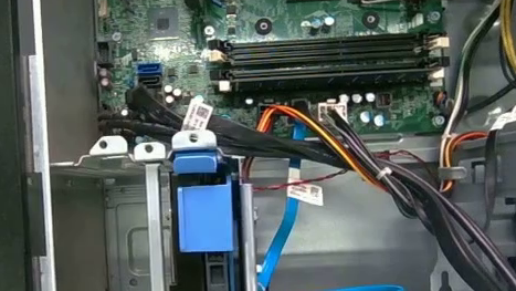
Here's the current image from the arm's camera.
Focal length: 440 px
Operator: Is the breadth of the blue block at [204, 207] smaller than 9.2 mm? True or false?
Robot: false
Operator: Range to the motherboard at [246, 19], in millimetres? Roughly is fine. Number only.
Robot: 311
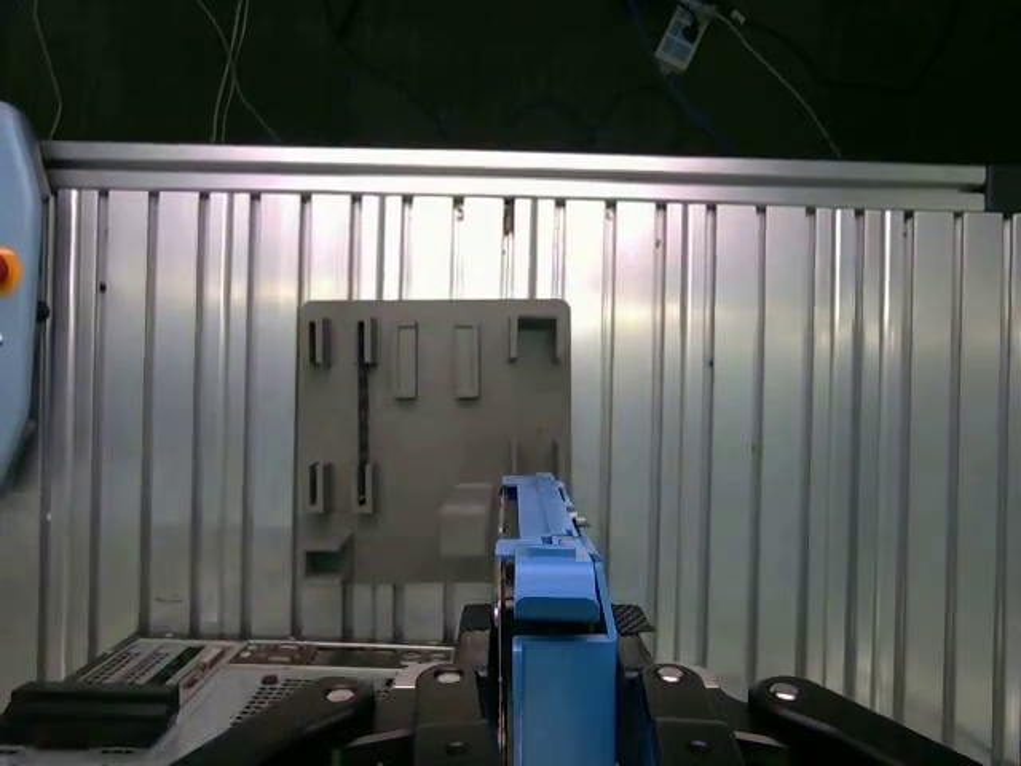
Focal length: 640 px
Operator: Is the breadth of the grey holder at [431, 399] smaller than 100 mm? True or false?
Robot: false
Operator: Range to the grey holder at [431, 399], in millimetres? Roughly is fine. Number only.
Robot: 487
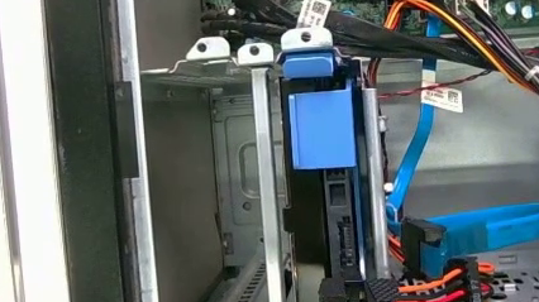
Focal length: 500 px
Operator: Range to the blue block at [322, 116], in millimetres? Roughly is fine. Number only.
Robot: 170
